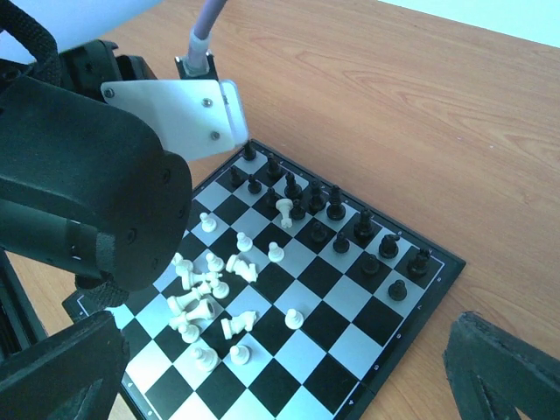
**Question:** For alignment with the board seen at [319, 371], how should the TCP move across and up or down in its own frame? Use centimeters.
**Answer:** The sideways and vertical offset from the gripper's axis to the board seen at [319, 371] is 2.8 cm right and 16.6 cm down.

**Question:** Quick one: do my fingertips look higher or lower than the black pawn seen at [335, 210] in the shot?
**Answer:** The fingertips are lower in the shot.

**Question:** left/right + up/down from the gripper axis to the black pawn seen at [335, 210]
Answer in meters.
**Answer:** The gripper should go 0.050 m right and 0.080 m down.

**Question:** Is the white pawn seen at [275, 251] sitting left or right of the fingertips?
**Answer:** Should be left.

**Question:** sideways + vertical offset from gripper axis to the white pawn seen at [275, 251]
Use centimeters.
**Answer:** To center the white pawn seen at [275, 251] on the tool axis, the gripper moves 1.0 cm left and 11.0 cm down.

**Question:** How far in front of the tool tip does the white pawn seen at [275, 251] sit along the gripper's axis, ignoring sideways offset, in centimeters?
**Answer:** Approximately 21.3 cm.

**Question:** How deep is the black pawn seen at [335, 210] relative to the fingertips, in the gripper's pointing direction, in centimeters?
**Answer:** Estimated 24.2 cm.

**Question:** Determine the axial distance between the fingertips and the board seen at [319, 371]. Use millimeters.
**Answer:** Close to 121 mm.

